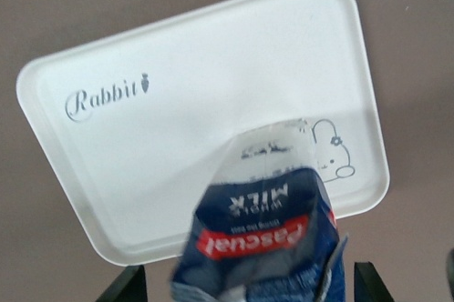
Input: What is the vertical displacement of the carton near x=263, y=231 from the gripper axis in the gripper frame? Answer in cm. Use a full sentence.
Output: To bring the jaws onto the carton near x=263, y=231 vertically in the wrist view, the gripper should travel 1.1 centimetres up.
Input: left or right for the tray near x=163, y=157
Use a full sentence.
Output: Relative to the gripper, the tray near x=163, y=157 is on the left.
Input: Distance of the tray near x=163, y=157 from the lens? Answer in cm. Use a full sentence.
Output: From where the picture was taken, the tray near x=163, y=157 is about 33.5 centimetres away.
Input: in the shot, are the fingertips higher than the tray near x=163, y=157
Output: No.
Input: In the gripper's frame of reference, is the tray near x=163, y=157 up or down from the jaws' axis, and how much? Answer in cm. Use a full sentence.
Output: To line the gripper up with the tray near x=163, y=157 in its own frame, it must move 2.3 centimetres up.
